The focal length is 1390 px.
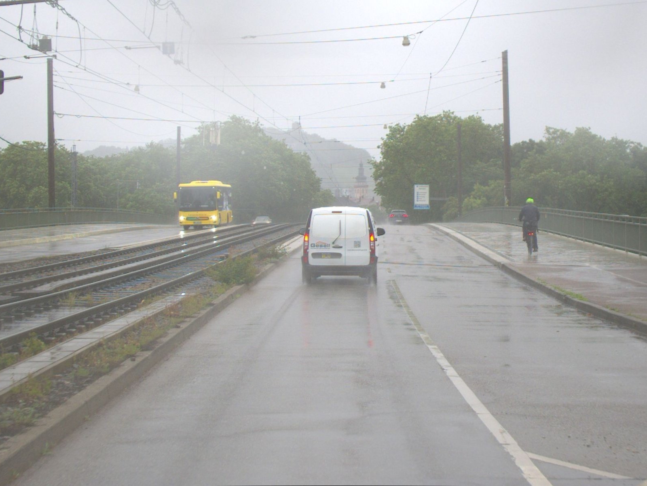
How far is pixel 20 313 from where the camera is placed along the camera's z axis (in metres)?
21.4

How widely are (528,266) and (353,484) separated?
28.7 meters

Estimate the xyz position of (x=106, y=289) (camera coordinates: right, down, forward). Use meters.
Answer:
(-4.35, 0.92, 27.81)

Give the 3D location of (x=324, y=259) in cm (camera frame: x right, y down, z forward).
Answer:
(3, 37, 3097)

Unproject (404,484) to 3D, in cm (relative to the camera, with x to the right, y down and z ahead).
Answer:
(48, 141, 816)

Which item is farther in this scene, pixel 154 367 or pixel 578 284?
pixel 578 284

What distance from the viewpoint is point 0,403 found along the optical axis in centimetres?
988

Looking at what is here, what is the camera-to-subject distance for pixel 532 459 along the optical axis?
9.00 meters

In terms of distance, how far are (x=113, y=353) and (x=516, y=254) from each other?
99.3 ft

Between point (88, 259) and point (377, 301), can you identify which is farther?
point (88, 259)

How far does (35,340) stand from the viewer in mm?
14605

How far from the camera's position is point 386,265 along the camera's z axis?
3085cm

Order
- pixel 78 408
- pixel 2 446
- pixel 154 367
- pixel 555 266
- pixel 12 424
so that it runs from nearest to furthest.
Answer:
pixel 2 446 → pixel 12 424 → pixel 78 408 → pixel 154 367 → pixel 555 266

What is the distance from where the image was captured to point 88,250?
4607 centimetres

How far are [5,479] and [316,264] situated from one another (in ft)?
76.9

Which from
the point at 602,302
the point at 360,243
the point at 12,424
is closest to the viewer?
the point at 12,424

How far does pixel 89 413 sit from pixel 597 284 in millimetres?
20082

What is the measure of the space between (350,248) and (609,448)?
21532 millimetres

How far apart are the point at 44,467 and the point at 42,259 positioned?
3161cm

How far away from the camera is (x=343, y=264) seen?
31.0 m

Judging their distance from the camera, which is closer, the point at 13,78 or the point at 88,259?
the point at 88,259

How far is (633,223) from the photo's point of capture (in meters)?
46.6

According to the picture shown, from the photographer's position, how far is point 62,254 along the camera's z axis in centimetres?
4307
